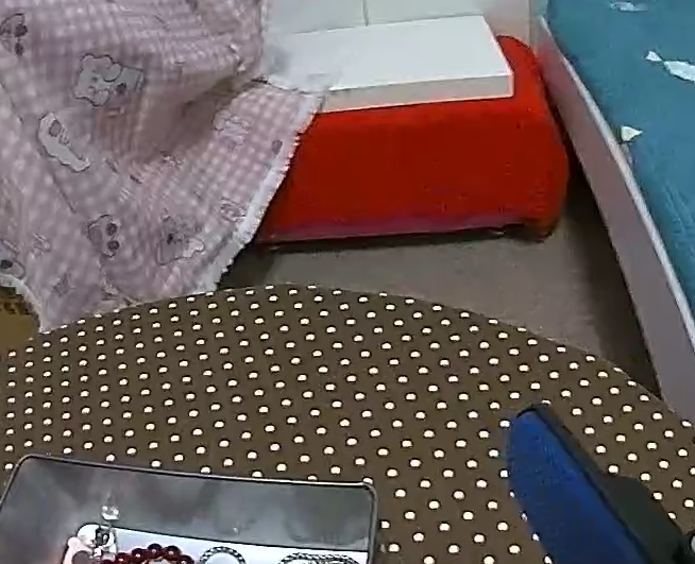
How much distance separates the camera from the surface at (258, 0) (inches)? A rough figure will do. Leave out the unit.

43

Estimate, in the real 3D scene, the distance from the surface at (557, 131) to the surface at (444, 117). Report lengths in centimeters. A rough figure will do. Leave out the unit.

23

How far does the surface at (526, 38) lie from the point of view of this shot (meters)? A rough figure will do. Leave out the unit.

1.41

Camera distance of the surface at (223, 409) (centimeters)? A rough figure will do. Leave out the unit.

33

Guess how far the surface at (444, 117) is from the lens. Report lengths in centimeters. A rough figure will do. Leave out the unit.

117

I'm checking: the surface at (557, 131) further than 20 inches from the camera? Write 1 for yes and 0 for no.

1

